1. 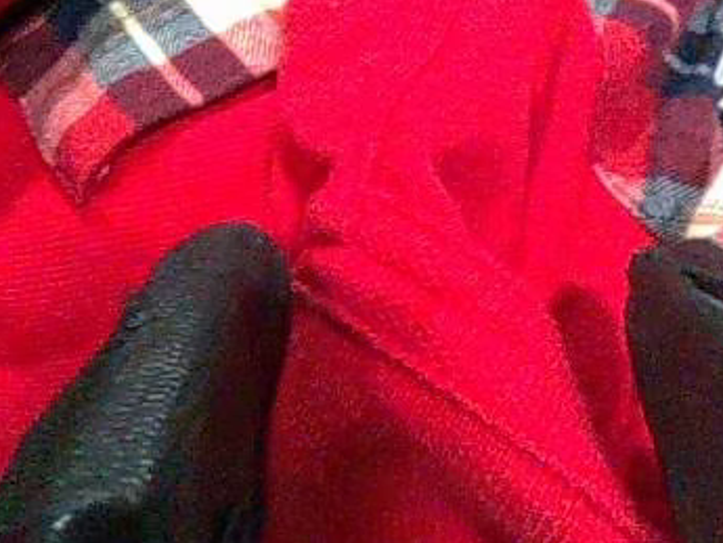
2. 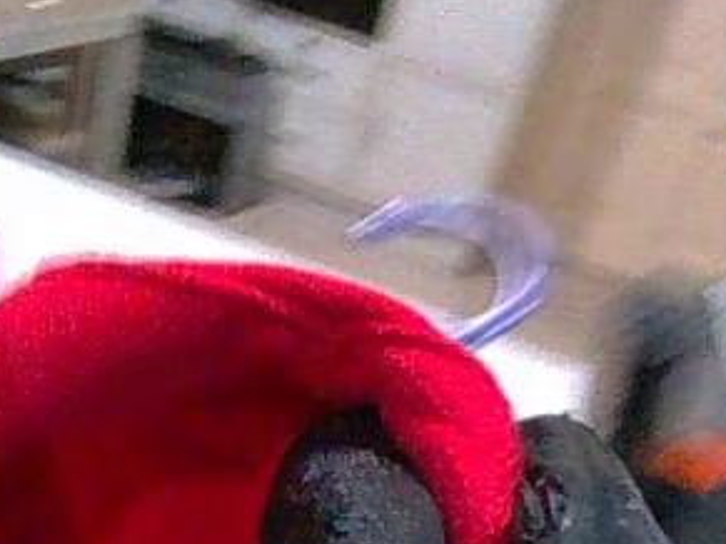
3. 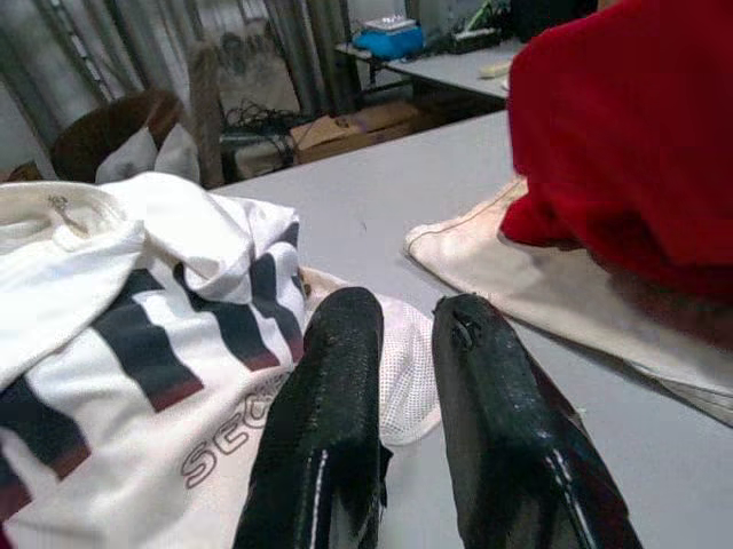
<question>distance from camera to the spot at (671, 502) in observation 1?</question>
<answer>roughly 84 mm</answer>
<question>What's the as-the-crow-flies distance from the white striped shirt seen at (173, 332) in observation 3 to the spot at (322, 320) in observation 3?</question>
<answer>roughly 166 mm</answer>
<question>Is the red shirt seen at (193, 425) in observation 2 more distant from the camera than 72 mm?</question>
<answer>yes</answer>
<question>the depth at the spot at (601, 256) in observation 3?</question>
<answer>roughly 332 mm</answer>
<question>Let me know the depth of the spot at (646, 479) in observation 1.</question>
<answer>roughly 98 mm</answer>
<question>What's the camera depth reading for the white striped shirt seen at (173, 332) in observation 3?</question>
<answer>roughly 222 mm</answer>
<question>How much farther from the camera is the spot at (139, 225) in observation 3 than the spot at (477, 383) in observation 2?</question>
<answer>189 mm</answer>
